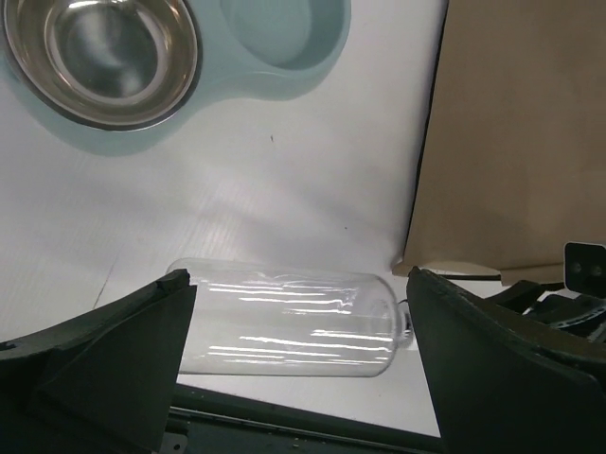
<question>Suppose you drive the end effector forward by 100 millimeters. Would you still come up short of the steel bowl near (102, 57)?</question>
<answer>yes</answer>
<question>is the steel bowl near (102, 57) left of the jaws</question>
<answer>yes</answer>
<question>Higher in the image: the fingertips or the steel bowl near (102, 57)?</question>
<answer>the steel bowl near (102, 57)</answer>
